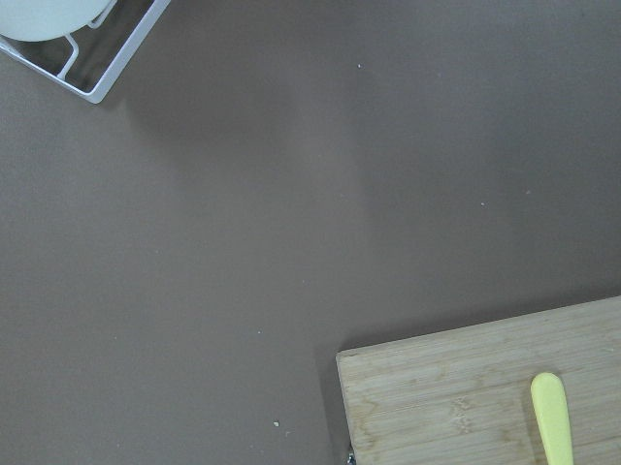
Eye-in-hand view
what is distance of pixel x=52, y=142 to the camera
a) 21 centimetres b) 31 centimetres
b) 31 centimetres
Pixel x=524, y=151 is how far from the camera?
a) 15 centimetres b) 70 centimetres c) 33 centimetres d) 148 centimetres
c) 33 centimetres
How far away does pixel x=472, y=241 sit from the point where this was shot?
a) 32 centimetres b) 9 centimetres c) 17 centimetres d) 5 centimetres
a) 32 centimetres
In this picture, how far from the camera is pixel x=235, y=321?
a) 30 centimetres b) 142 centimetres c) 65 centimetres d) 14 centimetres
a) 30 centimetres
Guess how far pixel x=561, y=178 is from the lens.
a) 54 centimetres b) 88 centimetres c) 33 centimetres
c) 33 centimetres
Between pixel x=365, y=350 and pixel x=52, y=142, how far is it?
a) 17 centimetres b) 25 centimetres c) 8 centimetres d) 12 centimetres
b) 25 centimetres
